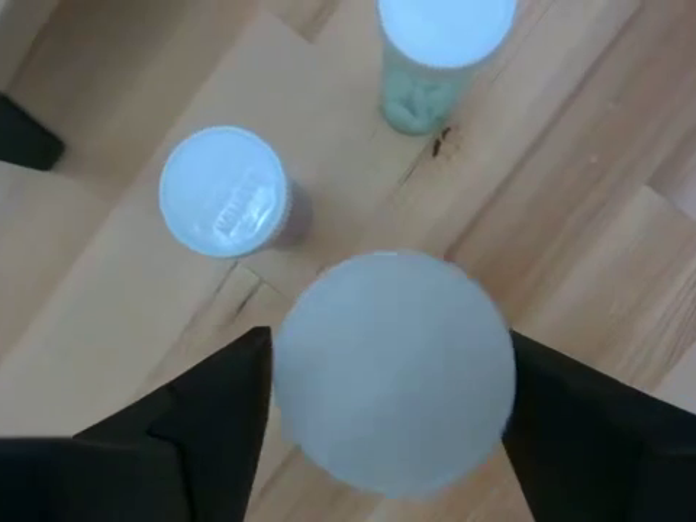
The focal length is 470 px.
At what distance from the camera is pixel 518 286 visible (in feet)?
0.49

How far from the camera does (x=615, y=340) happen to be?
0.485 feet

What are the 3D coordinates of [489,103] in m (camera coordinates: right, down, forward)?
(0.044, -0.049, 0.147)

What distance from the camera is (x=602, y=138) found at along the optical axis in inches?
5.76

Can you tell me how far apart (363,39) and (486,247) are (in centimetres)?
7.6

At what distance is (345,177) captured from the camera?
149mm

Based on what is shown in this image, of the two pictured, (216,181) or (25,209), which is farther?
(25,209)

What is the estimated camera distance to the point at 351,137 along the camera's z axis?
5.86 inches

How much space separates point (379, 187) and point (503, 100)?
0.153 feet

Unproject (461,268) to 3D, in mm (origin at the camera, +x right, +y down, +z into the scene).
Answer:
(36, 3, 149)

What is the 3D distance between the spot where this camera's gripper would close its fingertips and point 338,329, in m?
0.03

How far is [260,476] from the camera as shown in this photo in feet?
0.50

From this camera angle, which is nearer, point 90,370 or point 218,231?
point 218,231

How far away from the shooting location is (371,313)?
0.08m

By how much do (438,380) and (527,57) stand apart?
4.45 inches

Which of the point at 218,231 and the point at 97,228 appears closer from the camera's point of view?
the point at 218,231

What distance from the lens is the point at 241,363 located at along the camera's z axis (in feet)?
0.27

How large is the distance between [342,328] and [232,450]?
27mm

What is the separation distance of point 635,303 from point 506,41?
0.297 feet

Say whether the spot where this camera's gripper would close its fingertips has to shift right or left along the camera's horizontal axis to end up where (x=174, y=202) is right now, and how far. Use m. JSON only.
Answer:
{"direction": "left", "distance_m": 0.040}

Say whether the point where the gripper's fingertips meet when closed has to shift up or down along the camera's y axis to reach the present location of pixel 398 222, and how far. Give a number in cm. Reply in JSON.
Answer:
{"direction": "up", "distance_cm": 3.2}

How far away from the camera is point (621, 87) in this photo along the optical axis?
0.14 m

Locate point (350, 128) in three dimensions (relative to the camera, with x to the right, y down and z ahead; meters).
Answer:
(0.001, -0.042, 0.149)

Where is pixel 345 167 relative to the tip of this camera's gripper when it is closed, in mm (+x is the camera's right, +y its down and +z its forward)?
(-7, -50, 40)

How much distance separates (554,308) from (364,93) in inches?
3.54
